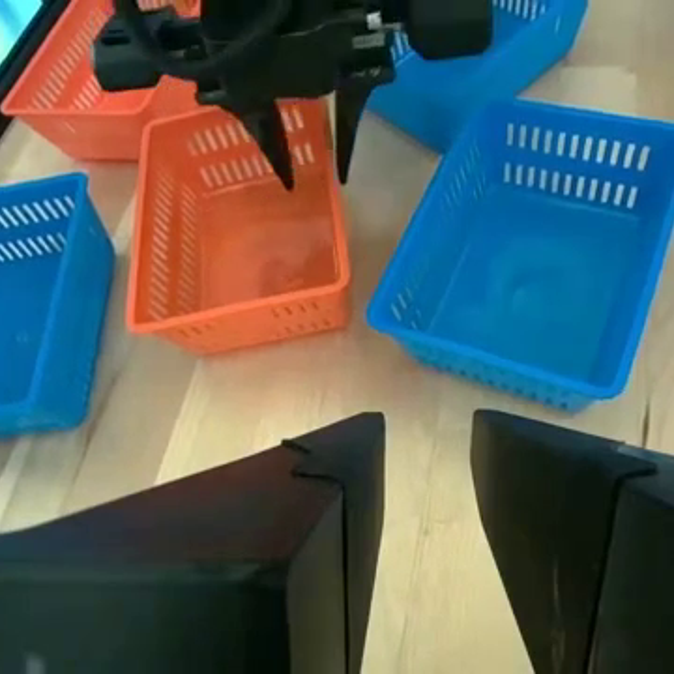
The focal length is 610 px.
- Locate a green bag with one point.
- I'd need a view that shows the green bag, and this one doesn't.
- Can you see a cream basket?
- nope
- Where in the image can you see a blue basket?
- column 532, row 253
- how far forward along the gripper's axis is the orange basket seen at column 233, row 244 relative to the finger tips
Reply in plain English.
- The orange basket seen at column 233, row 244: 297 mm.
